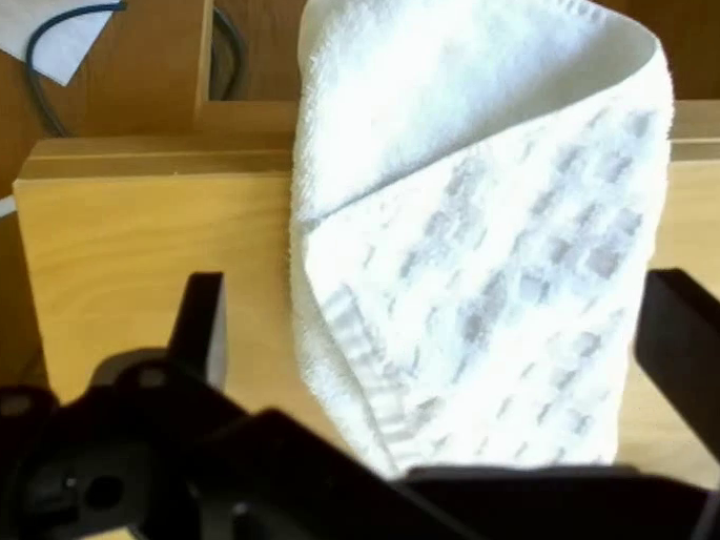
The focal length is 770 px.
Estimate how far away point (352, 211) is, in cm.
28.5
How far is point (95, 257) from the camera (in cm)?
30.4
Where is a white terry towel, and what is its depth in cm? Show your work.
Position in the image: (490, 99)
Opposite edges: (294, 184), (662, 199)
Size in pixels = sqrt((662 - 294)^2 + (199 - 184)^2) = 368 px
Real size ≈ 14.0 cm
Distance = focal length * real size / size in pixels = 770 * 14.0 / 368 = 29.3 cm
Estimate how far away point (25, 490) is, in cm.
9.2
